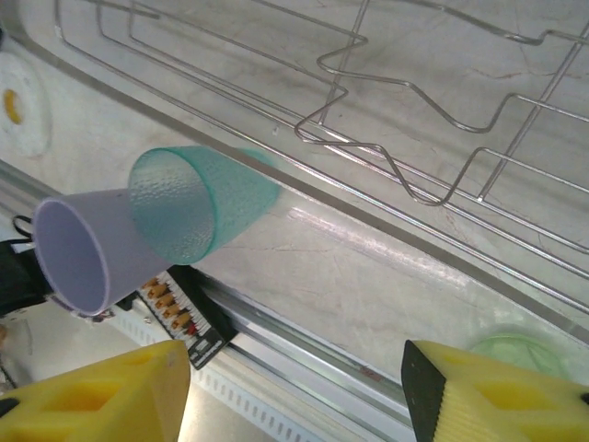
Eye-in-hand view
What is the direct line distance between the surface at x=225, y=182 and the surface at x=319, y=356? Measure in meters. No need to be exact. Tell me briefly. From the surface at x=225, y=182 to the surface at x=319, y=356 it is 0.20 m.
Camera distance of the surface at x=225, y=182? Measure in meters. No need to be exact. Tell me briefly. From the viewpoint of this photo, the surface at x=225, y=182 is 0.22 m away.
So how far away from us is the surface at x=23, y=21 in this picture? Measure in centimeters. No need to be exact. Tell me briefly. The surface at x=23, y=21 has a depth from the camera of 40 cm.
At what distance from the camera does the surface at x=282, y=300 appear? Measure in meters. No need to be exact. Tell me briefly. The distance from the camera to the surface at x=282, y=300 is 0.33 m.
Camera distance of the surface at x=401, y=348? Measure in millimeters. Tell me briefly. The distance from the camera to the surface at x=401, y=348 is 287 mm.
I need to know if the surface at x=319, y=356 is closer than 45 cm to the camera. yep
